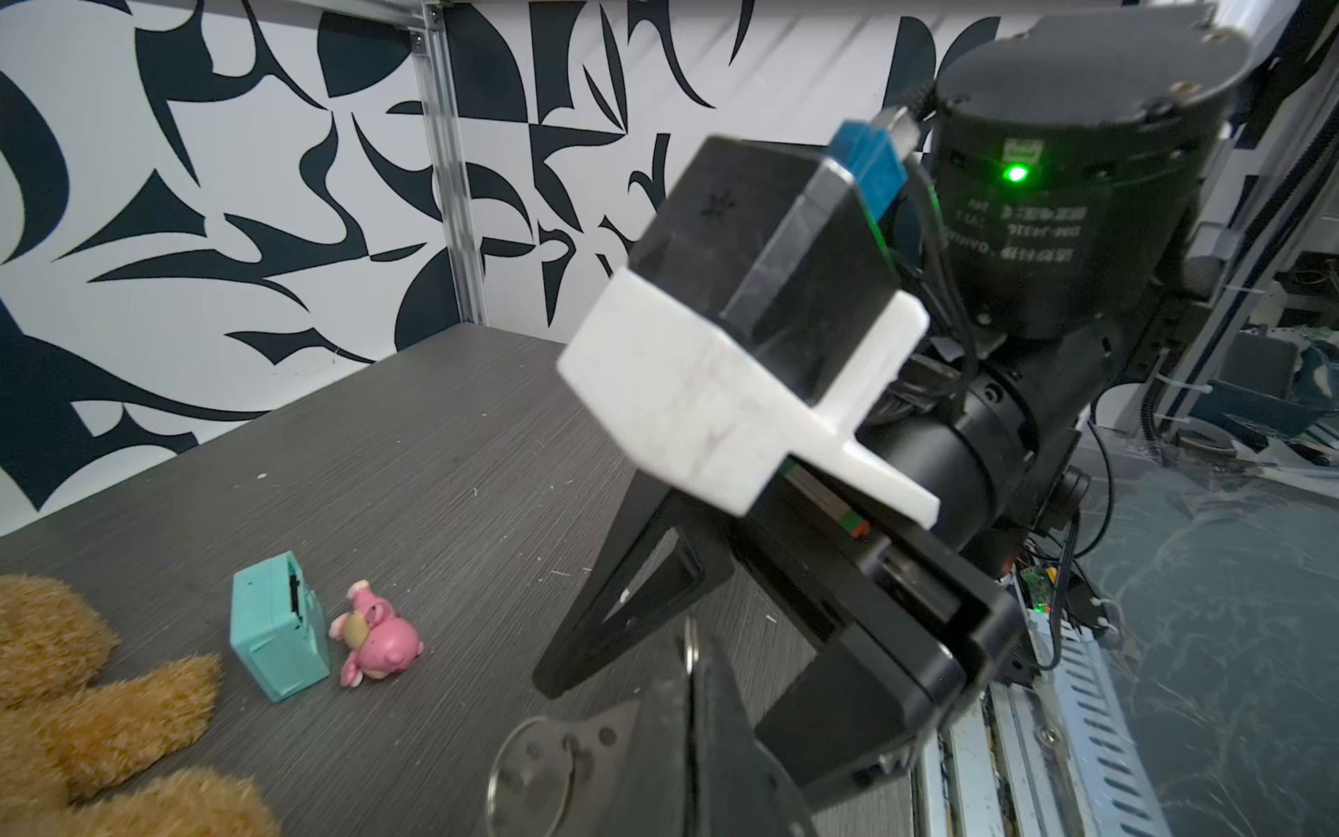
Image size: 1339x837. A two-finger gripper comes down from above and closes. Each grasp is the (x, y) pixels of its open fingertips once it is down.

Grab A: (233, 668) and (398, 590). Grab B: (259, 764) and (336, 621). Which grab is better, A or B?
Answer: A

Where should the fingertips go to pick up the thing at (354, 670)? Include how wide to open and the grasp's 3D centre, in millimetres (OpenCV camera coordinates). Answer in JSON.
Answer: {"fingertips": [[224, 686], [389, 583]], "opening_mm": 89, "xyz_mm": [-238, 138, 300]}

